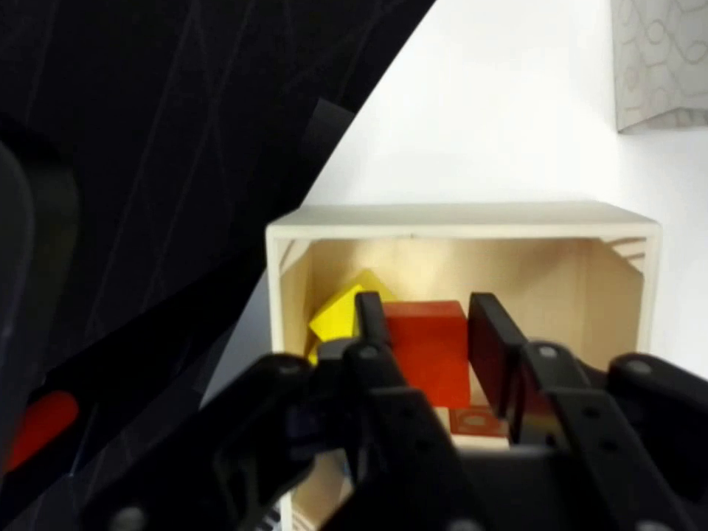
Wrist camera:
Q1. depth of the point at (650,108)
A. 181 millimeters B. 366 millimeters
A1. A

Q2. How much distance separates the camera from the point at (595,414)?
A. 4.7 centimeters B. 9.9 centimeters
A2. B

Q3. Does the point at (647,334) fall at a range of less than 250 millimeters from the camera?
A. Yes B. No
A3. A

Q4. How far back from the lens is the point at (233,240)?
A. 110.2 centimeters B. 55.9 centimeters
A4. A

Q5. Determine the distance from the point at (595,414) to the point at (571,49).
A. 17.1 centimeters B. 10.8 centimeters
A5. A

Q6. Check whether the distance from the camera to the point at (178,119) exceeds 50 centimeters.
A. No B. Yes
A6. B

